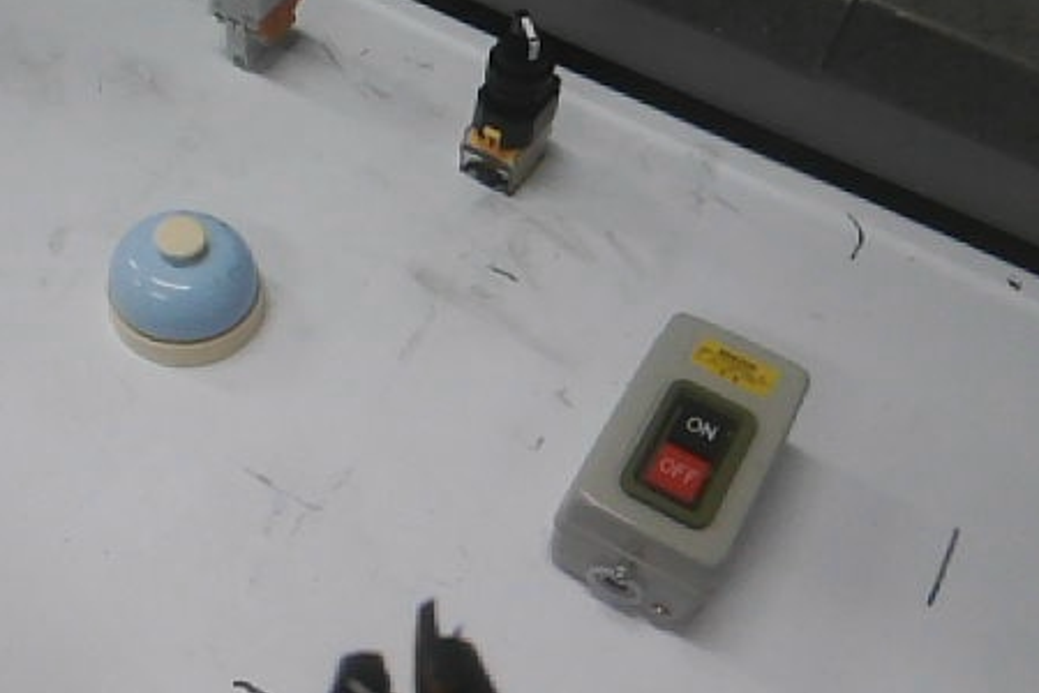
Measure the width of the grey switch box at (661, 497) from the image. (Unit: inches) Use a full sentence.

A gripper closing on the grey switch box at (661, 497) needs an opening of about 2.1 inches.

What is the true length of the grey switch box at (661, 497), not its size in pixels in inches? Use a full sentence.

The length of the grey switch box at (661, 497) is about 4.3 inches.

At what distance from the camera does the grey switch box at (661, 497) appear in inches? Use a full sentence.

In camera coordinates, the grey switch box at (661, 497) has a depth of 14.8 inches.

